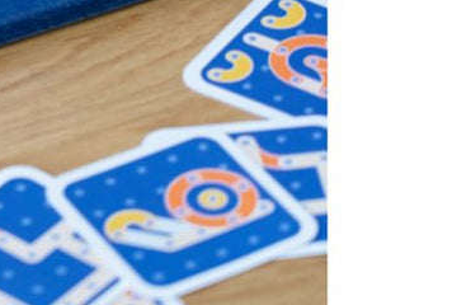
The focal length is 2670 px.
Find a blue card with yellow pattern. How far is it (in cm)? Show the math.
Position in the image: (269, 56)
Endpoints: (198, 93), (326, 22)
Apparent span = √((326 - 198)² + (93 - 22)²) = 146 px
Real span ≈ 5.8 cm
Depth = focal length × real span / apparent span = 2670 × 5.8 / 146 = 106.1 cm
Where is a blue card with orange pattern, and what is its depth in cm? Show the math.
Position in the image: (182, 214)
Endpoints: (52, 201), (315, 224)
Apparent span = √((315 - 52)² + (224 - 201)²) = 264 px
Real span ≈ 9.7 cm
Depth = focal length × real span / apparent span = 2670 × 9.7 / 264 = 98.1 cm
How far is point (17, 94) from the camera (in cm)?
103.7
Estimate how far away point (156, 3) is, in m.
1.09
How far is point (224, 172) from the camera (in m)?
1.00
